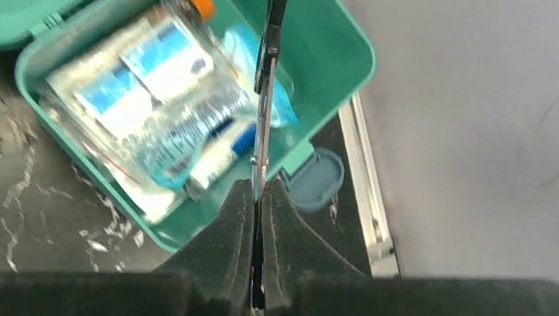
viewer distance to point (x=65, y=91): 0.33m
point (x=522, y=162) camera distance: 0.38m
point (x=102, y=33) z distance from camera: 0.34m
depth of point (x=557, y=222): 0.37m
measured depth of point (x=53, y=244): 0.38m
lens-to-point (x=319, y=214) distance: 0.48m
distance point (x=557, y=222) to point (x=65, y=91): 0.37m
